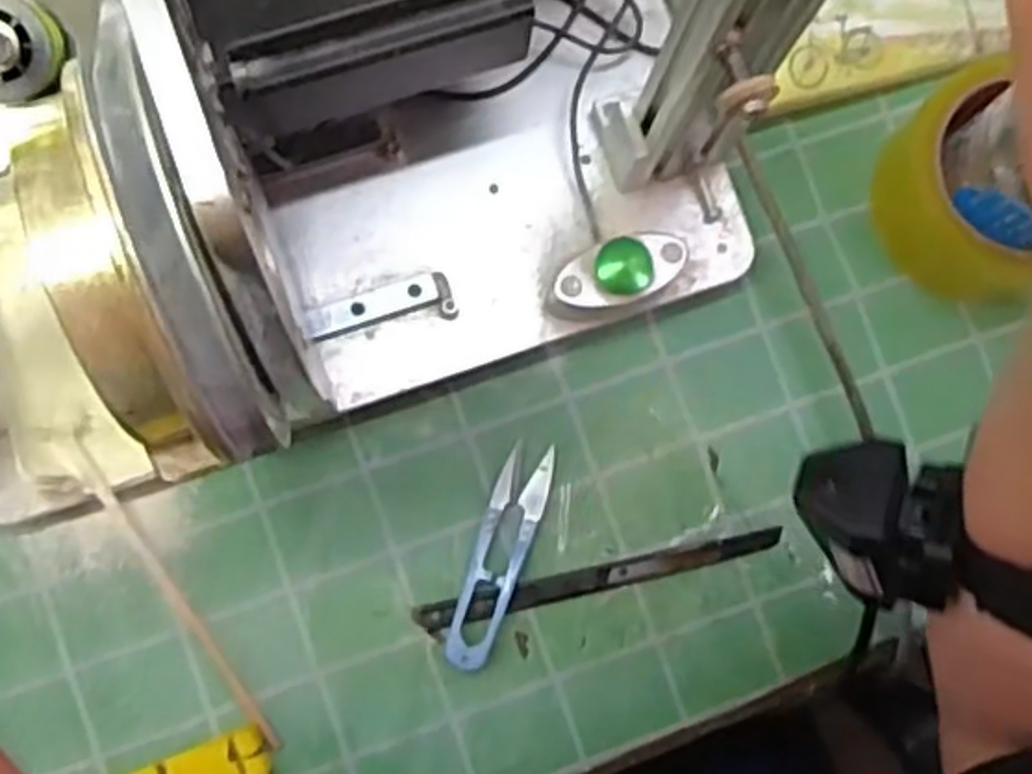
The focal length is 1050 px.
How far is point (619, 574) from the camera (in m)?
0.46
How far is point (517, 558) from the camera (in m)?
0.45
